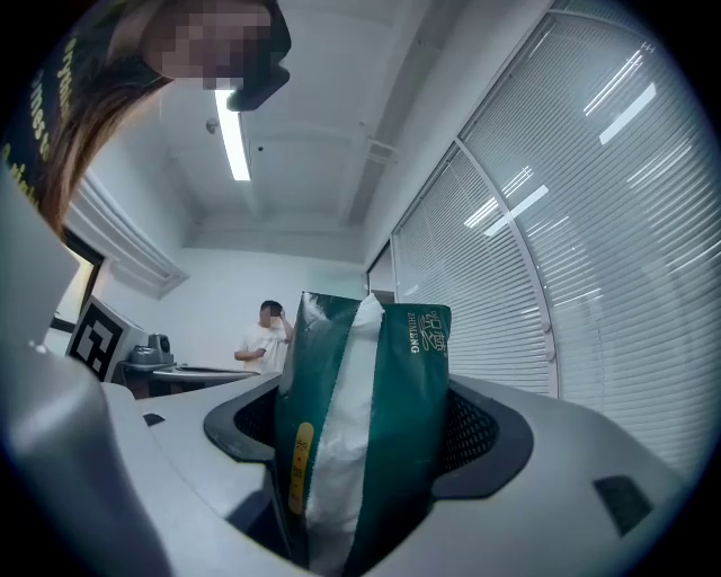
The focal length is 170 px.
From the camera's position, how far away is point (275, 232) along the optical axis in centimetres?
252.9

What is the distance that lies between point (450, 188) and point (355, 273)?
173.8 cm

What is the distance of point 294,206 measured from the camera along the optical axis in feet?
8.565

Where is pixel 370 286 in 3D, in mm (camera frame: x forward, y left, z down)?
(2502, -115, -22)

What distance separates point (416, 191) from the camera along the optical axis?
4.204 feet

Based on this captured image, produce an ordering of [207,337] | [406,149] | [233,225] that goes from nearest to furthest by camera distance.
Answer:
[406,149] < [207,337] < [233,225]

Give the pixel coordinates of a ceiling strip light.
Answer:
(233, 135)

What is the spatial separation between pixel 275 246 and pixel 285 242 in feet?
0.554

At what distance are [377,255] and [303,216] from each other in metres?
1.593

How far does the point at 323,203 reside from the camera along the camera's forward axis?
2628 millimetres

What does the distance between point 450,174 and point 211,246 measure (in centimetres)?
324.5

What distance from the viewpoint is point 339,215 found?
2.759 metres

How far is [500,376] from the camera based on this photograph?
1.786 ft

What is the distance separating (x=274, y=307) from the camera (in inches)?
63.43

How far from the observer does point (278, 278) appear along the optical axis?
218.1 centimetres

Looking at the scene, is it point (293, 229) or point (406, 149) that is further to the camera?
point (293, 229)

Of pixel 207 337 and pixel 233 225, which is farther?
pixel 233 225

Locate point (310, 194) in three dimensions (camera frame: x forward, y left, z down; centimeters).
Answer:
(242.7, 82.0, -148.5)
